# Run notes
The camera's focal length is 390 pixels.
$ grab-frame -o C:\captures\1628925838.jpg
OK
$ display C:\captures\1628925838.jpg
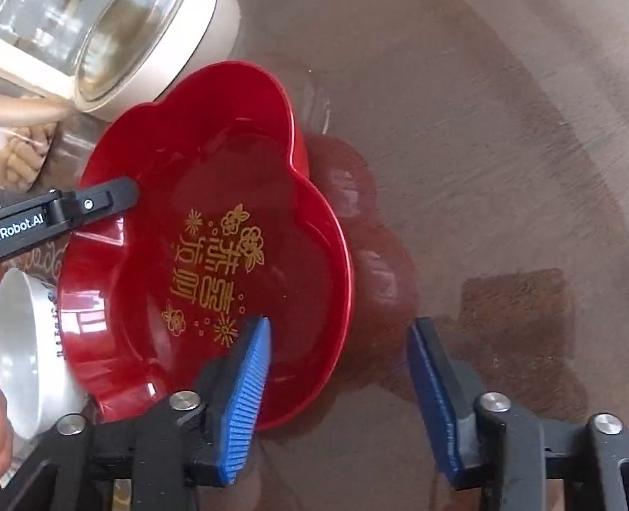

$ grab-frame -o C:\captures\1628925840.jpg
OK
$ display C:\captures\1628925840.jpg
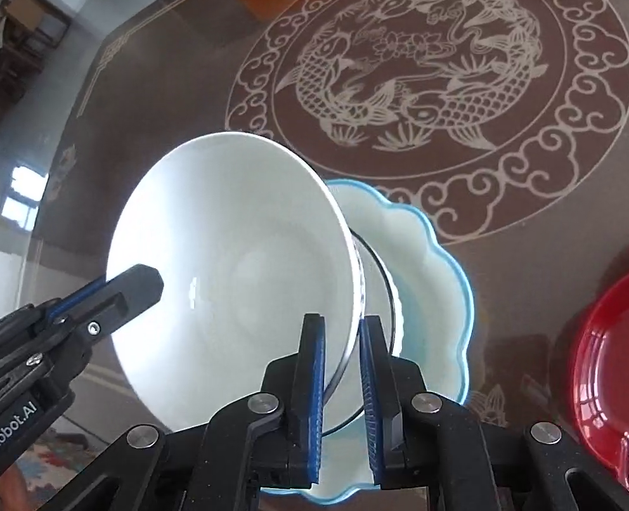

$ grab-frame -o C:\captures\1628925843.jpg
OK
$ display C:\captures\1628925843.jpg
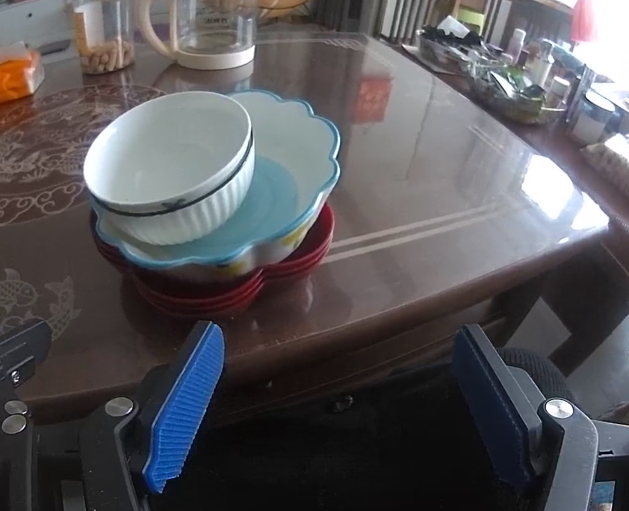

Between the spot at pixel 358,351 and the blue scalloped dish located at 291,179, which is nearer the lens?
blue scalloped dish located at 291,179
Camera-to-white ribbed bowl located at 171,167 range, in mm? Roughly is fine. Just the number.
247
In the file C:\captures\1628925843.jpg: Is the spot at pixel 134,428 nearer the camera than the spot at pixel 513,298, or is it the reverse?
spot at pixel 134,428
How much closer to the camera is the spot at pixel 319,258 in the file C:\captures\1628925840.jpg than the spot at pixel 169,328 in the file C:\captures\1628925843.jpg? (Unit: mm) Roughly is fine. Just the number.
112
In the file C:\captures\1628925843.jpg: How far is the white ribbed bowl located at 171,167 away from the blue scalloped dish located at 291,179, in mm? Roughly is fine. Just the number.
83
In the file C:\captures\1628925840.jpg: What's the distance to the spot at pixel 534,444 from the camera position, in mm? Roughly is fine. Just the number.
63
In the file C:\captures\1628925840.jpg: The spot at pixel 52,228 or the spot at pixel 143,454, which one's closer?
spot at pixel 143,454
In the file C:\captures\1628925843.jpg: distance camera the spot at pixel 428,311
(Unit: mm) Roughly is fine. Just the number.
307
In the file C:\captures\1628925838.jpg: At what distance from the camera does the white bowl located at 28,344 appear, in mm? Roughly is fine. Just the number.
234
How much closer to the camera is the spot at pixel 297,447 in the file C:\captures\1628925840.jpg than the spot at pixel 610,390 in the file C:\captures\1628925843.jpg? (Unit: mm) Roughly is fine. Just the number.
966
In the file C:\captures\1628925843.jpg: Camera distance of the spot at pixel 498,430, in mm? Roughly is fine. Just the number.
81
